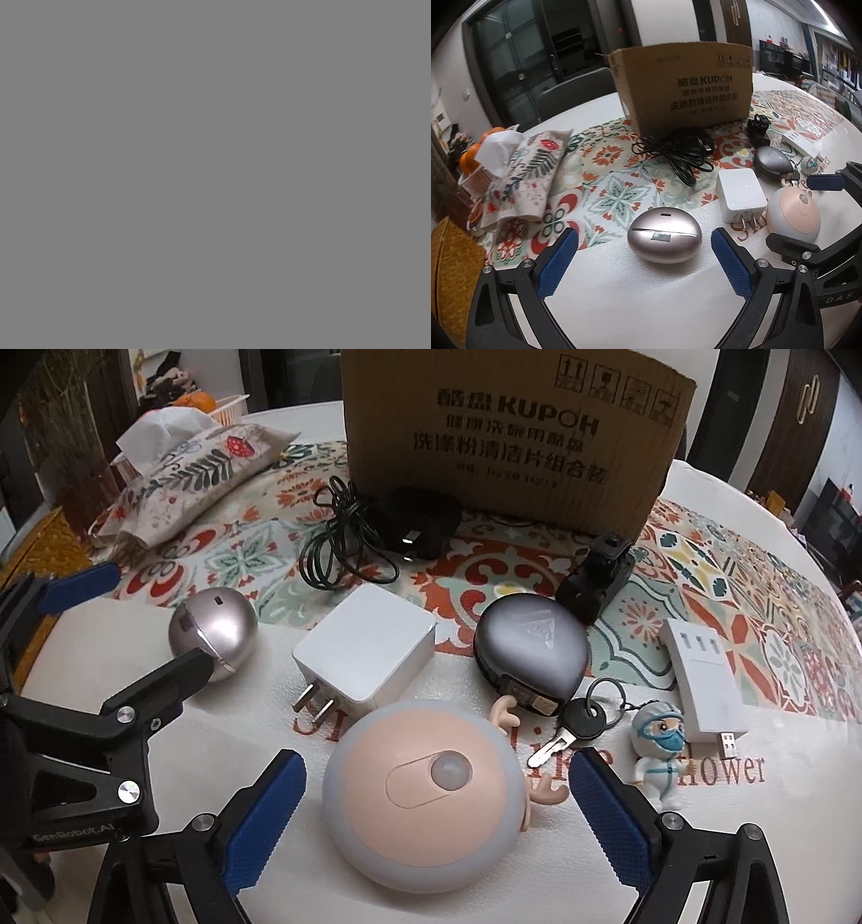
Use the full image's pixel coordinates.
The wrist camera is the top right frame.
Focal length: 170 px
Which is nearer in depth, the surface at (x=600, y=262) or the surface at (x=521, y=110)? Answer in a sentence.
Of the surface at (x=600, y=262) and the surface at (x=521, y=110), the shallower in depth is the surface at (x=600, y=262).

Tell me the distance from the viewpoint to the smooth metallic pink egg-shaped case at (x=664, y=234). (Unit: m) Answer in a sentence.
Along the camera's viewing axis, the smooth metallic pink egg-shaped case at (x=664, y=234) is 0.121 meters out.

What's the distance between the smooth metallic pink egg-shaped case at (x=664, y=234) and the surface at (x=566, y=165), in m? Answer in a sentence.
The segment joining the smooth metallic pink egg-shaped case at (x=664, y=234) and the surface at (x=566, y=165) has a length of 0.222 meters.

Work out whether the surface at (x=553, y=74) or the surface at (x=527, y=122) is the more distant one. Answer in a sentence.
Measured from the camera, the farther of the surface at (x=553, y=74) and the surface at (x=527, y=122) is the surface at (x=527, y=122).

Tell me how far into the scene the surface at (x=527, y=97) sits, measured from the camera. (Unit: m) Answer in a sentence.
The photo places the surface at (x=527, y=97) at a depth of 1.099 meters.

What's the z-distance of the surface at (x=566, y=165) from the camera, in m? Answer in a sentence.
The camera is separated from the surface at (x=566, y=165) by 0.268 meters.

